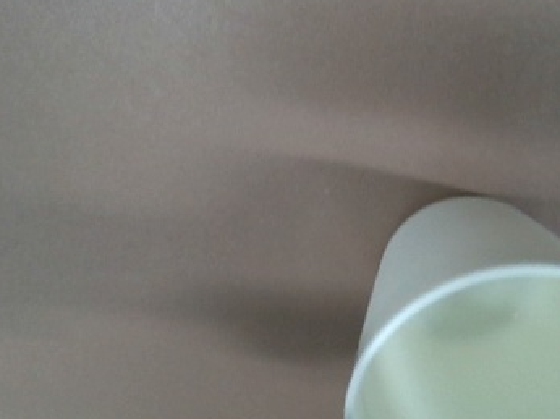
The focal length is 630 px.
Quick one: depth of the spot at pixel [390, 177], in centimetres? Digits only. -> 20.2
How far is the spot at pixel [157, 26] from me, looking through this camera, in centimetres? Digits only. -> 19.7
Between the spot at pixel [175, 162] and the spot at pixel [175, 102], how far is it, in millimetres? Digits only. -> 19
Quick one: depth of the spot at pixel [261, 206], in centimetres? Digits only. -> 21.1
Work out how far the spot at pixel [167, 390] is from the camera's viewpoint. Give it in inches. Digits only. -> 9.4
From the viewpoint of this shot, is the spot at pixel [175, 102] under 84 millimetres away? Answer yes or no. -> No.
